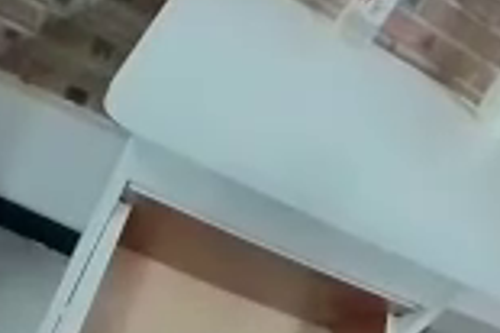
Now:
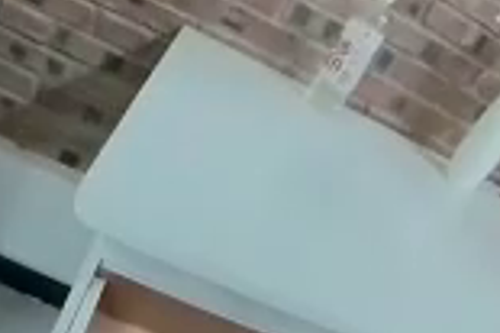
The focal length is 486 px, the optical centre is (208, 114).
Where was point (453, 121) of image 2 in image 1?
[481, 63]
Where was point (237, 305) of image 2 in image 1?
[281, 234]
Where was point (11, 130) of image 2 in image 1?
[15, 64]
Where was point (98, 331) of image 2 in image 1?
[119, 265]
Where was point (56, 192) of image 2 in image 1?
[64, 129]
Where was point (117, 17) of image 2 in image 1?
out of view
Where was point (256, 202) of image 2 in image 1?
[300, 121]
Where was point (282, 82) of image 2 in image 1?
[306, 14]
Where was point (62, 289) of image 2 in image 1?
[72, 233]
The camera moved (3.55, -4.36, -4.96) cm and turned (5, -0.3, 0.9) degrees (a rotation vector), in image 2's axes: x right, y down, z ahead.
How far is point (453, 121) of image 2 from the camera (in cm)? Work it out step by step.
Match in image 1: (481, 63)
Lens distortion: too large to triangulate
Depth ≈ 91.7 cm
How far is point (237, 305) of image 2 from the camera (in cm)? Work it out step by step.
Match in image 1: (281, 234)
Lens distortion: too large to triangulate
Depth ≈ 41.4 cm
